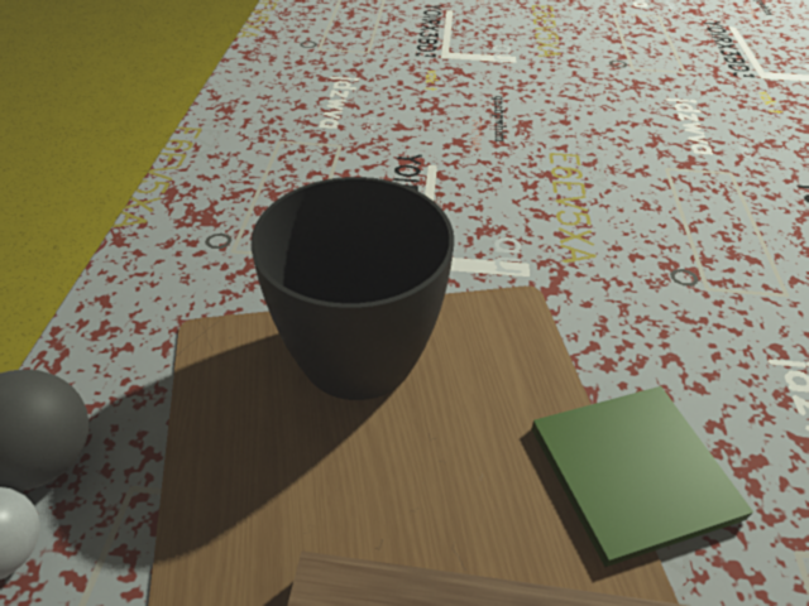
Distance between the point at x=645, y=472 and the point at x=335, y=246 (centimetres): 20
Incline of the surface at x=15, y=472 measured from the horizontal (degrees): 81
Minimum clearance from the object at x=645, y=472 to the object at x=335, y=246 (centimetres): 7
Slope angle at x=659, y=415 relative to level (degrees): 0
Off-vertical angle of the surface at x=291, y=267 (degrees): 10
